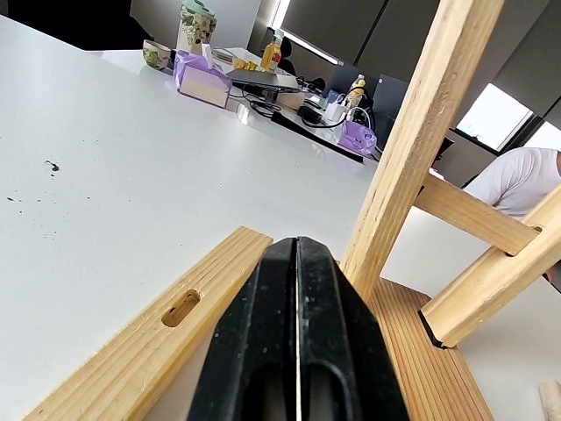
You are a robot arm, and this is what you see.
| further back: the spot at pixel (414, 101) or the spot at pixel (250, 267) | spot at pixel (250, 267) |
| range to the spot at pixel (129, 349) (m) | 0.13 |
| the spot at pixel (141, 139) depth value (m) | 0.33 |
| depth to the spot at pixel (424, 182) (m) | 0.18 |
| the spot at pixel (426, 200) observed depth (m) | 0.18 |
